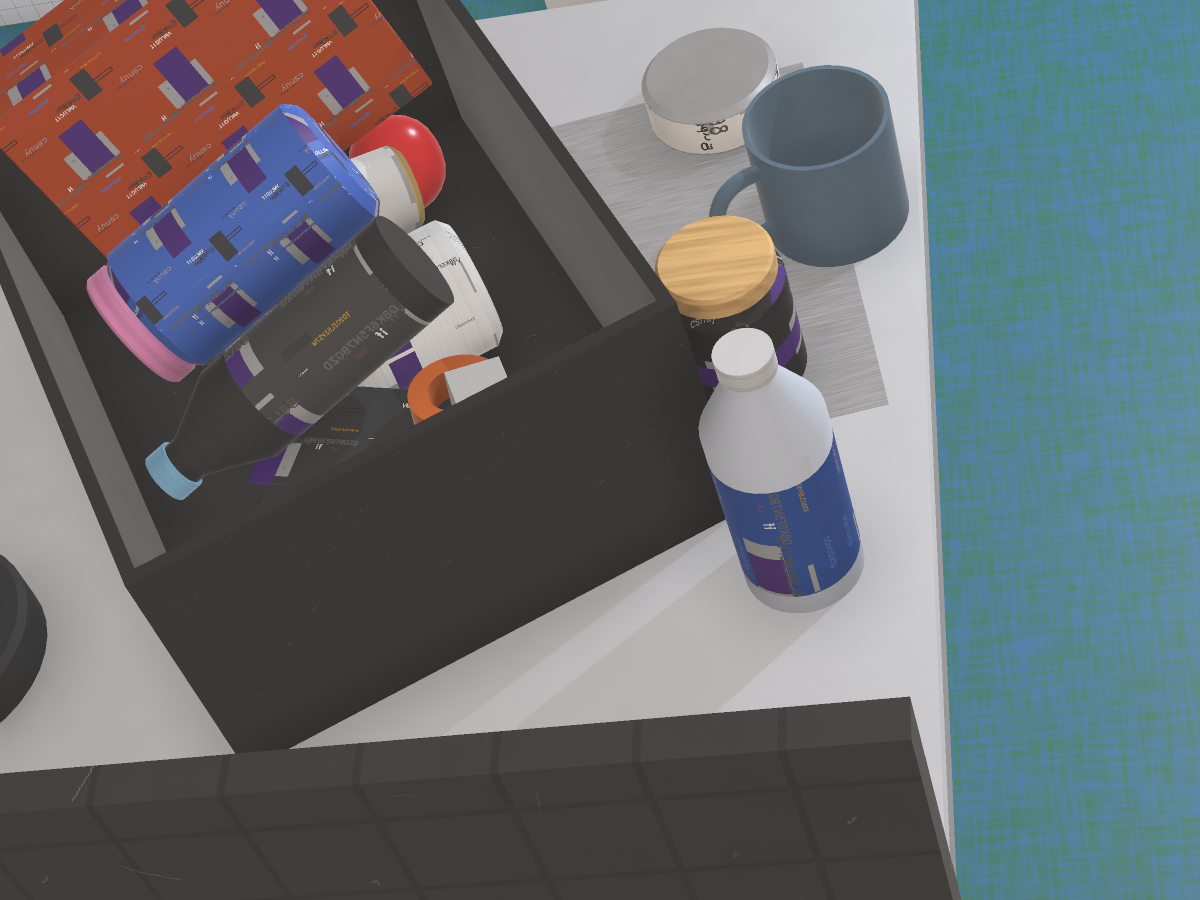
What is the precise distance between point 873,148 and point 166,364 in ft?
1.344

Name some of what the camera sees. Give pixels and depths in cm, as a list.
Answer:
- mug (832,195): 136.6 cm

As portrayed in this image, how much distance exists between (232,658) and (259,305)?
20.2cm

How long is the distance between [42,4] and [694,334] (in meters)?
1.891

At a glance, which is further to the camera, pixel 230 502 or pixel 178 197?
pixel 230 502

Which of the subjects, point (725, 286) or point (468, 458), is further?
point (725, 286)

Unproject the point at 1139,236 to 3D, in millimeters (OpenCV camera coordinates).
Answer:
(525, -208, 2352)

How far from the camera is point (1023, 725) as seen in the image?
2.040 meters

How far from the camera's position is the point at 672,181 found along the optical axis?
58.59 inches

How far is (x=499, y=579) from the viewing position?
4.158 feet

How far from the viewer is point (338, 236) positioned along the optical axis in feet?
4.263

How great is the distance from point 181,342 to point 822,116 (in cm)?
40.6

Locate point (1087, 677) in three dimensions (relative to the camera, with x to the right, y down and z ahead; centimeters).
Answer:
(41.4, 19.3, 205.5)

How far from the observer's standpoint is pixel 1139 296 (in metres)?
2.305

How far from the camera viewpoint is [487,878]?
3.431 ft

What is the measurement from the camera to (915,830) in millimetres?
995

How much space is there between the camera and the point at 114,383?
1.489 m

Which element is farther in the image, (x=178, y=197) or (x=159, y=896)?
(x=178, y=197)
